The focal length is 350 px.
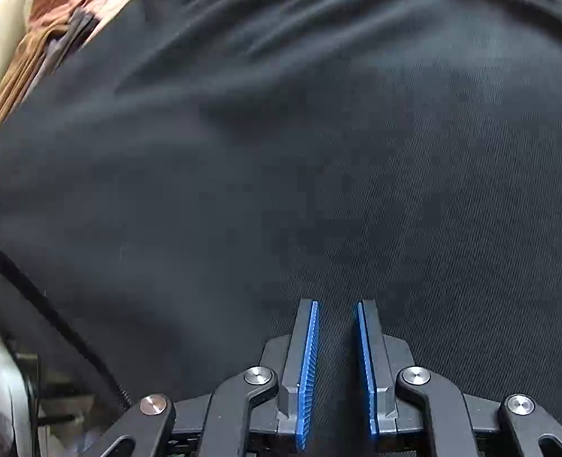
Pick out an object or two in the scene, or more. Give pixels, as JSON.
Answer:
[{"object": "black cable", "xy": [34, 291]}]

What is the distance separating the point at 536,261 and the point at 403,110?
7.8 cm

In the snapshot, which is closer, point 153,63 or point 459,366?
point 459,366

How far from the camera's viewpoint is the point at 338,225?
129 millimetres

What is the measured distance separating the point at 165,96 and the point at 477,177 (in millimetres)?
152

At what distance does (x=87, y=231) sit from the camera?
159mm

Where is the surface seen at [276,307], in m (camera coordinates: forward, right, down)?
(0.127, -0.002, 0.028)

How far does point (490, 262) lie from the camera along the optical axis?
0.353 feet

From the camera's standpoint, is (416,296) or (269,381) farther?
(416,296)

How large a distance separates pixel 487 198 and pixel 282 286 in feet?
0.268

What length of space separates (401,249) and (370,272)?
0.014m

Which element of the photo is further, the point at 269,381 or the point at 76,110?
the point at 76,110

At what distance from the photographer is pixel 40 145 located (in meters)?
0.183

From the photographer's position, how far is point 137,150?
16.4 centimetres

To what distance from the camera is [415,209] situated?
12.1cm

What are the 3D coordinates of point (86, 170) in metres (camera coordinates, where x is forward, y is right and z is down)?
(0.170, -0.106, -0.030)

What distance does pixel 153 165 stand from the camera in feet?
0.523

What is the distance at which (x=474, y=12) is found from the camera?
0.134 meters
